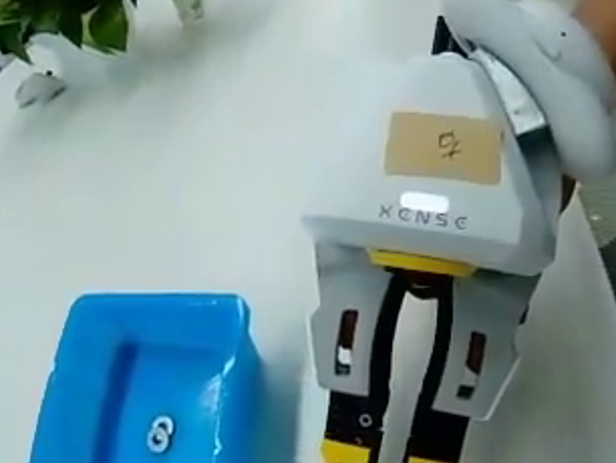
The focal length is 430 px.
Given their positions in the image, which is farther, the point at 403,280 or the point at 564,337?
the point at 564,337

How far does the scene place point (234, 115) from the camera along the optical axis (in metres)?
0.453

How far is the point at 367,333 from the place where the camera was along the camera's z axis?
0.157m

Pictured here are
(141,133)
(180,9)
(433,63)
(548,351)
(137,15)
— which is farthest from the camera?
(137,15)

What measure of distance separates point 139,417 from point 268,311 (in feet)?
0.368

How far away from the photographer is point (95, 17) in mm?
469

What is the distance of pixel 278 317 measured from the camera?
0.275 meters

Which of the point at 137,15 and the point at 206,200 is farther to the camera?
the point at 137,15

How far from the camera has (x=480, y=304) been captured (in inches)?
5.61

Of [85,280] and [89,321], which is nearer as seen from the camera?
[89,321]

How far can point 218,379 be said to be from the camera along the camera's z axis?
24.7cm

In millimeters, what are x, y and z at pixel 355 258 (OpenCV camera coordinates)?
(17, 10, 156)

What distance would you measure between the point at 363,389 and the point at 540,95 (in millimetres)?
122

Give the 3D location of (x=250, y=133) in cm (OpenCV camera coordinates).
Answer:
(-6.0, -9.9, 42.3)

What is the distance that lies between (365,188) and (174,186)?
1.057 feet

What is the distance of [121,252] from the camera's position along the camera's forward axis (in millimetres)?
336

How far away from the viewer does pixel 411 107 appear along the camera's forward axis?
0.312 feet

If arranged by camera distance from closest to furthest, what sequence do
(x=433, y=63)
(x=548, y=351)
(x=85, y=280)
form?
(x=433, y=63), (x=548, y=351), (x=85, y=280)

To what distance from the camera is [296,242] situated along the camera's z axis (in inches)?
12.45

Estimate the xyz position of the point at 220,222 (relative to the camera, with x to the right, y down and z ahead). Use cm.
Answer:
(-7.2, -0.8, 34.2)

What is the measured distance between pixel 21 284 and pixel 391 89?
0.383 meters

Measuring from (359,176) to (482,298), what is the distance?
78 millimetres

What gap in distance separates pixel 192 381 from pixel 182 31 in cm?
66.0
